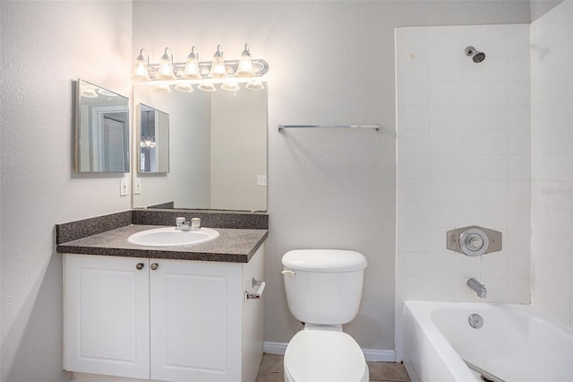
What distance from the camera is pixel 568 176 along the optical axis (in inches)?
55.2

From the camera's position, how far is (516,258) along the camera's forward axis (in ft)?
5.48

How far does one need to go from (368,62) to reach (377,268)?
4.18 ft

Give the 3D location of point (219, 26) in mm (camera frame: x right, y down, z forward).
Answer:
(-432, -1065, 1834)

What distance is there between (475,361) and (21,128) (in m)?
2.52

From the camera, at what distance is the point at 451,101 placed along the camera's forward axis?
1689mm

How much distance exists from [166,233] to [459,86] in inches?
77.2

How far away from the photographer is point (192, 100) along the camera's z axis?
6.03 feet

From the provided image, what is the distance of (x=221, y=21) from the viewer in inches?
72.1

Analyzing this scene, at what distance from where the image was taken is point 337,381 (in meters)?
1.07

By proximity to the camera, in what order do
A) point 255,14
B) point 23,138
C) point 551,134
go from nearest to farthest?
point 23,138 < point 551,134 < point 255,14

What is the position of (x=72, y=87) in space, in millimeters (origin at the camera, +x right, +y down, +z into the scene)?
(-1103, -532, 1455)

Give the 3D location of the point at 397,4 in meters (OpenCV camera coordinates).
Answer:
(0.67, -1.14, 1.72)

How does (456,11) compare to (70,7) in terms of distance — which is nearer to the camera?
(70,7)

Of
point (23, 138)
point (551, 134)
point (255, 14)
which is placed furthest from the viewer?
point (255, 14)

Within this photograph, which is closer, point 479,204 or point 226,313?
point 226,313

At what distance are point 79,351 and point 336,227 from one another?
1497 millimetres

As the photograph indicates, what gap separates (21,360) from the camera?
1.24 metres

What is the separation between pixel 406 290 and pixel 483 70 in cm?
139

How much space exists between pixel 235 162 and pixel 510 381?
1.91 metres

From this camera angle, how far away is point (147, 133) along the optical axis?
74.9 inches

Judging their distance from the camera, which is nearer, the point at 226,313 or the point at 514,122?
the point at 226,313

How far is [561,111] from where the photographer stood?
144 centimetres
